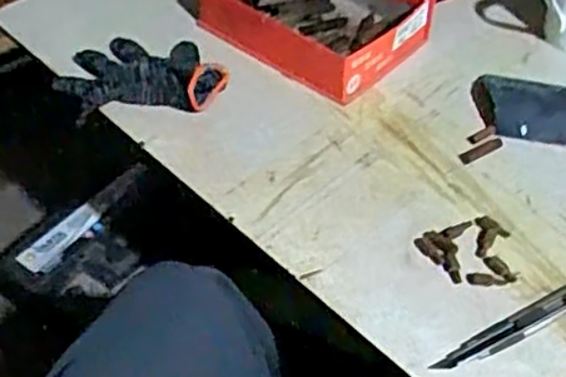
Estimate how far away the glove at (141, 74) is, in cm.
76.4
